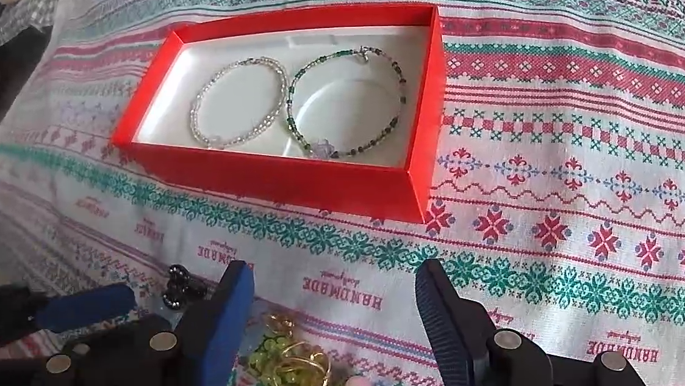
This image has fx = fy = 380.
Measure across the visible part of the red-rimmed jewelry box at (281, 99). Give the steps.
True span ≈ 10.7 cm
Opposite edges: (266, 201), (295, 8)
Apparent span = √((295 - 266)² + (201 - 8)²) = 195 px
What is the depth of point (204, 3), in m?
0.296
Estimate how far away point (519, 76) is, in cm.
19.3
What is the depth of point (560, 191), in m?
0.155
